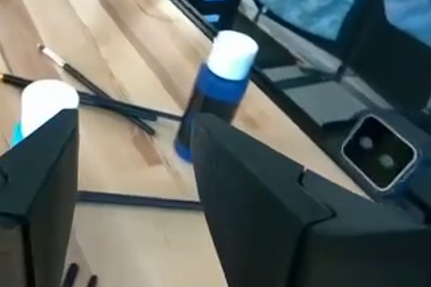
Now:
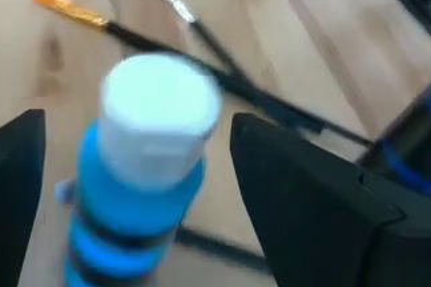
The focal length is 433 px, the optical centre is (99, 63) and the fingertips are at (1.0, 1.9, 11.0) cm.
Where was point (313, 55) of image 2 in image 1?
[149, 75]
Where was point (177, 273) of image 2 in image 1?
[82, 218]
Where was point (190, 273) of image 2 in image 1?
[90, 217]
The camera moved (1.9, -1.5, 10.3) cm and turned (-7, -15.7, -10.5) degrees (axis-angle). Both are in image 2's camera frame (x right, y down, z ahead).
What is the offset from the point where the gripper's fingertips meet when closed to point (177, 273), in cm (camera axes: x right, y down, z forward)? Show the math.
Match in image 1: (82, 218)
Lens distortion: small
With the camera's turn undone = (82, 218) rotated by (7, 15.7, 10.5) degrees = (177, 168)
Parallax in y = 168 - 273 = -105 px
Pixels from centre = 168 - 63 = 105 px
Depth = (focal length × move down - pixels from centre × move ahead) / parallax = (433 × (-1.5) - 105 × 10.3) / (-105) = (-649.5 - 1081.5) / (-105) = -1731 / (-105) = 16.5 cm
Right of the camera = (x - centre x) × depth / focal length = (177 - 99) × 16.5 / 433 = 3.0 cm
Down from the camera = (y - centre y) × depth / focal length = (273 - 63) × 16.5 / 433 = 8.0 cm
From the fingertips = (right, down, depth) - fingertips = (3.0, 8.0, 16.5) - (1.0, 1.9, 11.0) = (2.0, 6.1, 5.5) cm
Between the fingers? no
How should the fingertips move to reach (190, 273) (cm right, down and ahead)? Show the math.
Match in image 1: (90, 217)
Lens distortion: small
With the camera's turn undone = (90, 217) rotated by (7, 15.7, 10.5) degrees = (185, 169)
Parallax in y = 169 - 273 = -104 px
Pixels from centre = 169 - 63 = 106 px
Depth = (focal length × move down - pixels from centre × move ahead) / parallax = (433 × (-1.5) - 106 × 10.3) / (-104) = (-649.5 - 1091.8) / (-104) = -1741.3 / (-104) = 16.7 cm
Right of the camera = (x - centre x) × depth / focal length = (190 - 99) × 16.7 / 433 = 3.5 cm
Down from the camera = (y - centre y) × depth / focal length = (273 - 63) × 16.7 / 433 = 8.1 cm
From the fingertips = (right, down, depth) - fingertips = (3.5, 8.1, 16.7) - (1.0, 1.9, 11.0) = (2.5, 6.2, 5.7) cm
Between the fingers? no
